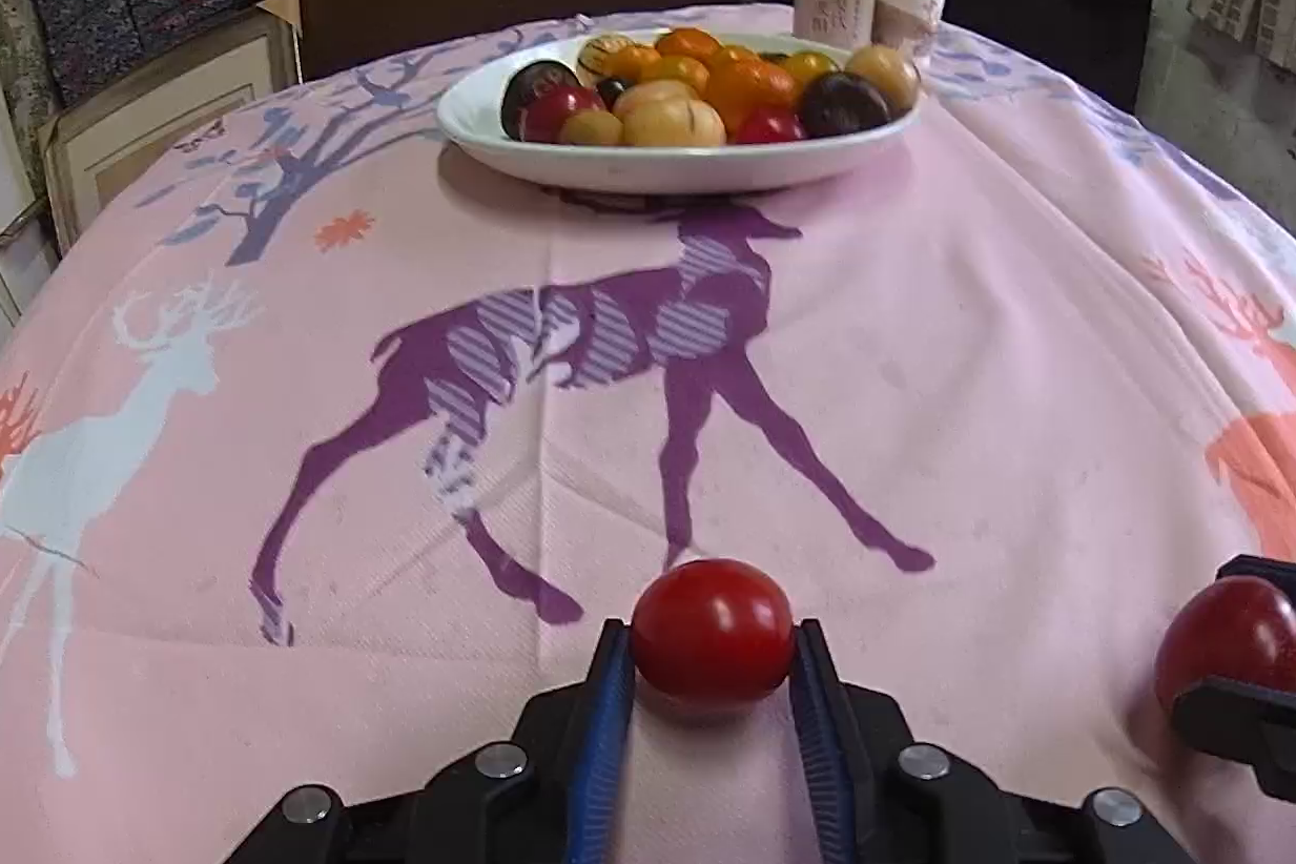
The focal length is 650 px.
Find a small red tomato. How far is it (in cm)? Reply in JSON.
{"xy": [713, 630], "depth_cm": 10.7}
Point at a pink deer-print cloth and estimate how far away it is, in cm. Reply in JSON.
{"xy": [929, 376], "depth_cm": 19.4}
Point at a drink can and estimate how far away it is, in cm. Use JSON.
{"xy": [832, 0], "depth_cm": 39.2}
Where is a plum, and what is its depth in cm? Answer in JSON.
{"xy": [1228, 646], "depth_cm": 9.4}
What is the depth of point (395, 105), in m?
0.37
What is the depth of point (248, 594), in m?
0.14
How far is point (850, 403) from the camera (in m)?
0.19
